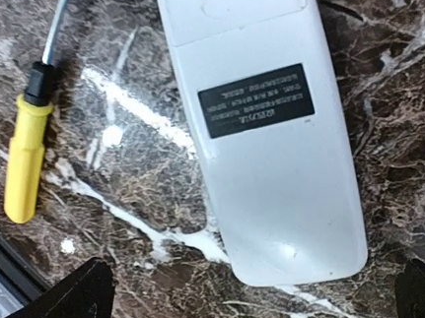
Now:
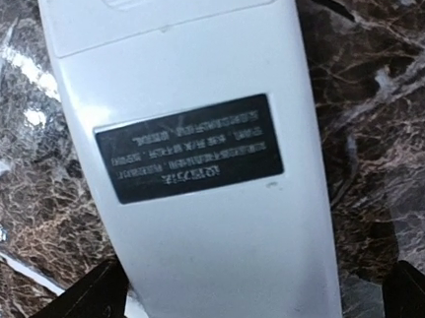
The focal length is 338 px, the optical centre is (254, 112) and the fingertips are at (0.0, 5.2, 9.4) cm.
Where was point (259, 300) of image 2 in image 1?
[302, 213]
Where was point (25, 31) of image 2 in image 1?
[144, 35]
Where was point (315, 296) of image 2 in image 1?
[342, 213]
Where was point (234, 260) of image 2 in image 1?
[284, 178]
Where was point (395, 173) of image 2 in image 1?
[403, 128]
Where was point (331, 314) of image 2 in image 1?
[356, 233]
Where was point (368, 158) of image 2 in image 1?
[380, 115]
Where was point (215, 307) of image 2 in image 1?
[270, 218]
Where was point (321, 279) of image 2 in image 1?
[345, 197]
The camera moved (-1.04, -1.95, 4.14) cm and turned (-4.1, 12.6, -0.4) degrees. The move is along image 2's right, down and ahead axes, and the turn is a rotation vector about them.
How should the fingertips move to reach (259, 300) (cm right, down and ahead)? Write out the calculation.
Same point in image 1: (302, 213)
Lens distortion: too large to triangulate
Estimated depth ≈ 7.5 cm
Right of the camera ≈ 0.1 cm
Down from the camera ≈ 4.7 cm
Offset = (right, down, depth) - fingertips = (0.1, 4.7, 7.5) - (0.0, 5.2, 9.4) = (0.1, -0.5, -1.9) cm
Is that point where the fingertips would close? maybe
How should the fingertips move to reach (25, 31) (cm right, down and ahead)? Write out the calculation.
Same point in image 1: (144, 35)
Lens distortion: too large to triangulate
Estimated depth ≈ 7.8 cm
Right of the camera ≈ -6.4 cm
Down from the camera ≈ -2.2 cm
Offset = (right, down, depth) - fingertips = (-6.4, -2.2, 7.8) - (0.0, 5.2, 9.4) = (-6.4, -7.4, -1.6) cm
Is that point where the fingertips would close? no
